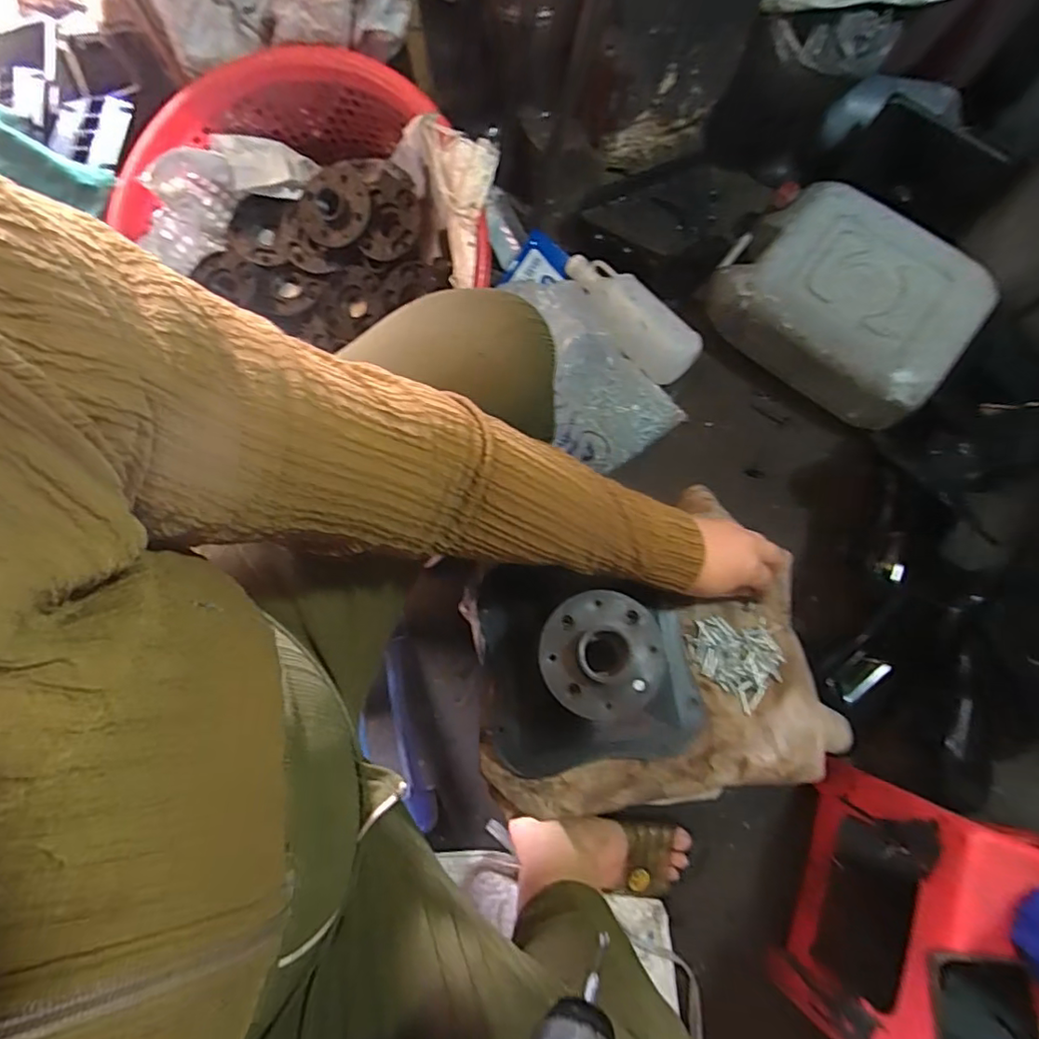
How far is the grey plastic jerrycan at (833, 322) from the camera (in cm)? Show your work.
Edges: (739, 241), (945, 379)
True size ≈ 34.2 cm
Size in the image = √((945 − 739)² + (379 − 241)²) = 248 px
Focal length ≈ 580 px
Depth = focal length × true size / size in the image = 580 × 34.2 / 248 = 80.0 cm
